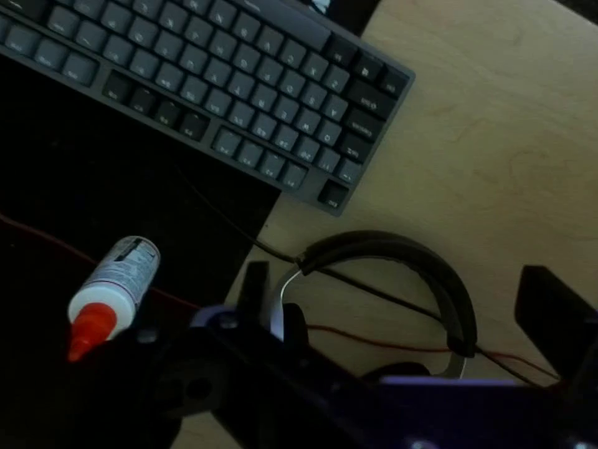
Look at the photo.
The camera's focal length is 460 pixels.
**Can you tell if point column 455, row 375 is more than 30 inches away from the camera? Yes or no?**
no

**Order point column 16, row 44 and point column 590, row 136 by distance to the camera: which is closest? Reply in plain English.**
Of point column 590, row 136 and point column 16, row 44, the one nearer the lens is point column 16, row 44.

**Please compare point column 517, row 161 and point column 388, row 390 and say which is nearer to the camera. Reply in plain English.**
Of point column 517, row 161 and point column 388, row 390, the lower depth value goes to point column 388, row 390.

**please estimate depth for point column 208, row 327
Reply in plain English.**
The depth at point column 208, row 327 is 4.5 inches.

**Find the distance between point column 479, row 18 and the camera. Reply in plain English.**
Point column 479, row 18 sits 14.6 inches from the camera.

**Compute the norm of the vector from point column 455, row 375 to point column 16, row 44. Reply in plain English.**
The distance from point column 455, row 375 to point column 16, row 44 is 18.0 inches.

